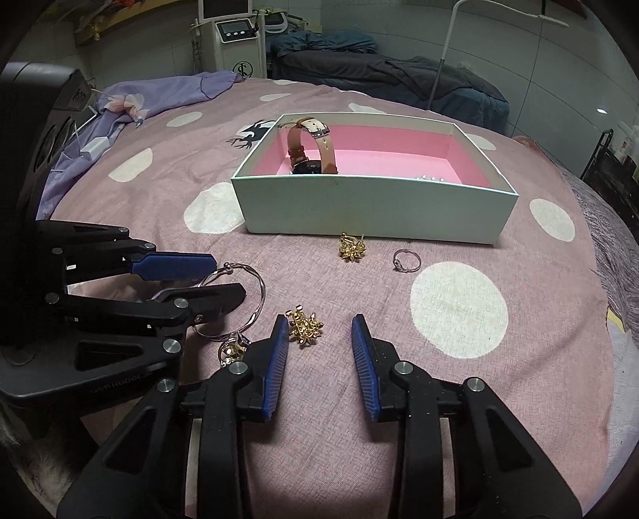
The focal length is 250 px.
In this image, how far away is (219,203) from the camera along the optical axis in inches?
7.98

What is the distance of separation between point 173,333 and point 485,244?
0.210 meters

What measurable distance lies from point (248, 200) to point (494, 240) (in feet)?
0.611

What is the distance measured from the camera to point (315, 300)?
0.139 m

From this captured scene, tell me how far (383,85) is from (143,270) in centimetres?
100.7

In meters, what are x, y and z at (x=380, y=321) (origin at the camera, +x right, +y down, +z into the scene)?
(0.033, 0.034, 0.127)

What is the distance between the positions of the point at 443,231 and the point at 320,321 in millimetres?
106

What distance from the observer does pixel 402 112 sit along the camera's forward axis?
1.266 feet

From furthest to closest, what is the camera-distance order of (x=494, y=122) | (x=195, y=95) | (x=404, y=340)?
(x=494, y=122) → (x=195, y=95) → (x=404, y=340)

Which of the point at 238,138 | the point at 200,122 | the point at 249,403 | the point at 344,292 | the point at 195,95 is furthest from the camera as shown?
the point at 195,95

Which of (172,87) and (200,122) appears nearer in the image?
(200,122)

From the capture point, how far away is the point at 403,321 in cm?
12.6

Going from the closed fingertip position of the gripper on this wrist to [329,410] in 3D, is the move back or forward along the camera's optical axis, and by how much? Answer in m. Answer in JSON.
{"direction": "back", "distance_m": 0.032}

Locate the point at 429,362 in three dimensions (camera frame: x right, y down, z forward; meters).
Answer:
(0.056, 0.053, 0.108)

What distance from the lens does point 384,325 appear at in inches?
4.92

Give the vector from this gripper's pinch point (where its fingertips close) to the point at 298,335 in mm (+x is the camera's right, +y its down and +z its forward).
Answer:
(-12, 3, -8)

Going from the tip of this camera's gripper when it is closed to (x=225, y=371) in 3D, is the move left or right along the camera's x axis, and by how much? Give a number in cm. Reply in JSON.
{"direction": "left", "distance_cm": 3.2}

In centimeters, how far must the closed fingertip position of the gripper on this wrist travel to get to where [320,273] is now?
3.6

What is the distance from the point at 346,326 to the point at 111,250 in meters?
0.139

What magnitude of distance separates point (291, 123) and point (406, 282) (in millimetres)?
180

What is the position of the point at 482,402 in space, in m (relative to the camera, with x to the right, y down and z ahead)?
(0.051, 0.045, 0.054)

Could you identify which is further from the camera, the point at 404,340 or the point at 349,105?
the point at 349,105

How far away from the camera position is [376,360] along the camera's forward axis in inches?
3.36

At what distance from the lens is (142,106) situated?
15.52 inches

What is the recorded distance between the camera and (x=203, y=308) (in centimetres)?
11.0

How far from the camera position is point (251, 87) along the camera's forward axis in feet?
1.578

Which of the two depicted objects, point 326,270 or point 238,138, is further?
point 238,138
